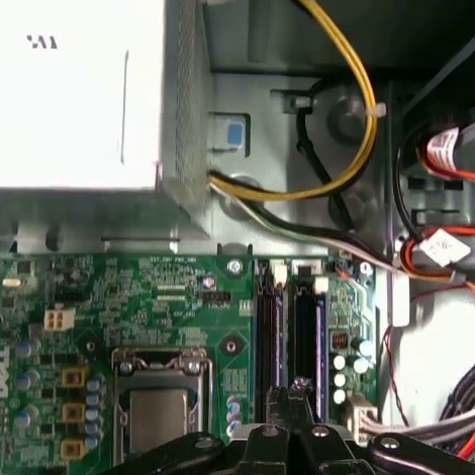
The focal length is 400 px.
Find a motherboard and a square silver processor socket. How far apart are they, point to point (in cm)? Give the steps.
Motherboard: pixel (83, 361), depth ≈ 21.3 cm
Square silver processor socket: pixel (159, 409), depth ≈ 20.8 cm
Difference across the image ≈ 4.8 cm
Depth difference = 21.3 - 20.8 = 0.5 cm
Distance = sqrt(difference across the image^2 + depth difference^2) = sqrt(4.8^2 + 0.5^2) = 4.8 cm
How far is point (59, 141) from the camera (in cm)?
7.8
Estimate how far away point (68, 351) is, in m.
0.213
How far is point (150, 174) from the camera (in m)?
0.079
